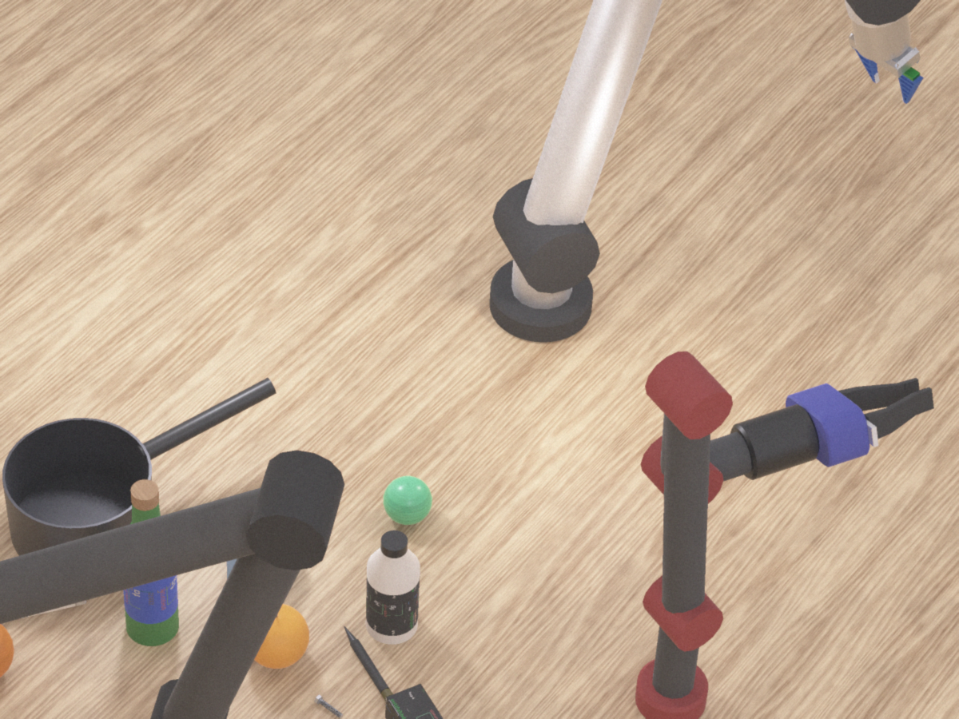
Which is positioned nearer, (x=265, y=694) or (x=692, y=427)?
(x=692, y=427)

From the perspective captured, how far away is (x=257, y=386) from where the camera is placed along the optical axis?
3.576m

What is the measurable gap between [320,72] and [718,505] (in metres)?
0.911

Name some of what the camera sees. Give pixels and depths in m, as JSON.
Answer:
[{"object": "bottle", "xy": [392, 590], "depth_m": 3.405}, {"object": "bolt", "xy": [328, 706], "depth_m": 3.400}]

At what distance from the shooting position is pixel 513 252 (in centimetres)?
374.4

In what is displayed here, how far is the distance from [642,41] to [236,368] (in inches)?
25.69

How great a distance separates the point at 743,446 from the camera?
10.600ft

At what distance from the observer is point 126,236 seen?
12.854 feet

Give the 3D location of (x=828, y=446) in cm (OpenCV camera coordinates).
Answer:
(36.7, 9.2, 323.0)

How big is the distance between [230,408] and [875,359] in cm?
82.3

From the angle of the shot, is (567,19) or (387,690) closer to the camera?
(387,690)

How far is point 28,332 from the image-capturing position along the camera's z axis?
3.792m

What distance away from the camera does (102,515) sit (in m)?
3.584

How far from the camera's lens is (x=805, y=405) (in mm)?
3264

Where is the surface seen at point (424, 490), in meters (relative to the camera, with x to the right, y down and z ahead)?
(-0.064, 0.153, 3.570)

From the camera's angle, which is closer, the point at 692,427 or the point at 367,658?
the point at 692,427

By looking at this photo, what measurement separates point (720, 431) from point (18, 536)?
2.798ft

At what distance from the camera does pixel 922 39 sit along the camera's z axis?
13.961 feet
